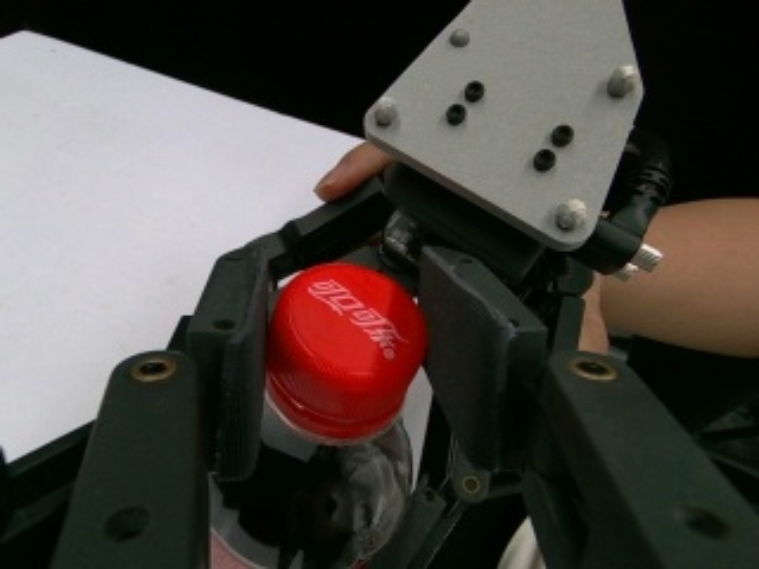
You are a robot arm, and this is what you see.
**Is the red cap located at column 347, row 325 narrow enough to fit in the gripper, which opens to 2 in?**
yes

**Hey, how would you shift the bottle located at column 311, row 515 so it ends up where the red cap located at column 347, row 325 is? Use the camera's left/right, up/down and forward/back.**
0 in right, 2 in up, 1 in back

